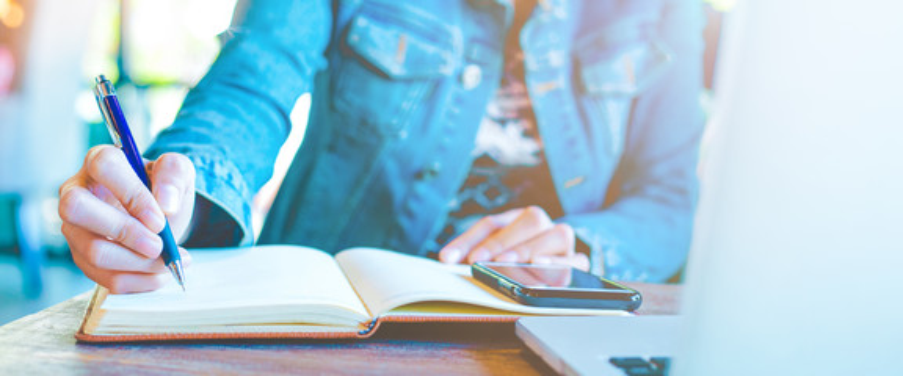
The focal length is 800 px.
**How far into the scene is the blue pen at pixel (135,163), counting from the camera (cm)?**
Roughly 43.4 cm

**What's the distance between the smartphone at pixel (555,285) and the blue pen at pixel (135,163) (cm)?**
Roughly 23.9 cm

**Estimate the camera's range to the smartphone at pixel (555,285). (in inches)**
Roughly 17.7 in

